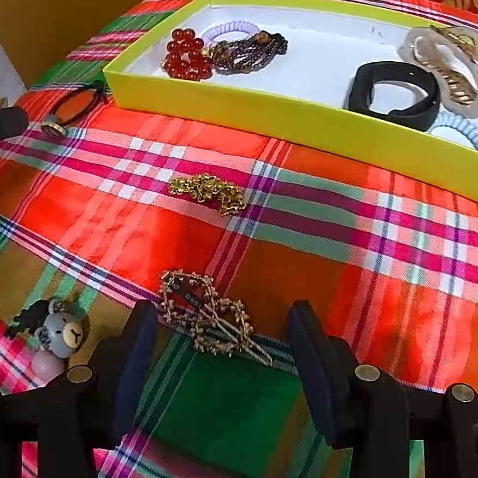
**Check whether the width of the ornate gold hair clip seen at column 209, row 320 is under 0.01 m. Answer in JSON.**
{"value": false}

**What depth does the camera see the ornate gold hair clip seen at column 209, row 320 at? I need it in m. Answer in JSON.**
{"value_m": 0.132}

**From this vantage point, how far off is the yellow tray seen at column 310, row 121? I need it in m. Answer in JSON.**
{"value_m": 0.160}

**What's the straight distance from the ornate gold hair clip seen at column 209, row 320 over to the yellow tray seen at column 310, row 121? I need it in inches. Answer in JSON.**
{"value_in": 4.2}

